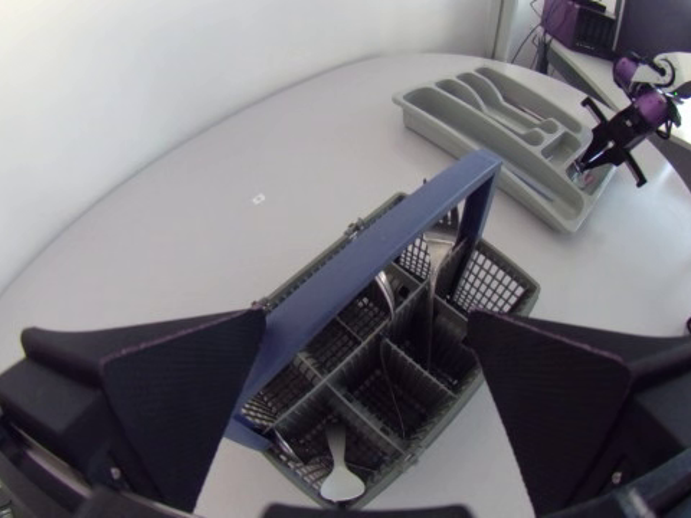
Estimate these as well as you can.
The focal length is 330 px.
Report the depth value at the spoon seen at 337,482.
Answer: It's about 172 millimeters away.
is the camera less than 240 millimeters away from the handle seen at 383,241
Answer: yep
Compared with the spot at 500,130, is the spot at 339,287 farther from the camera?
Answer: nope
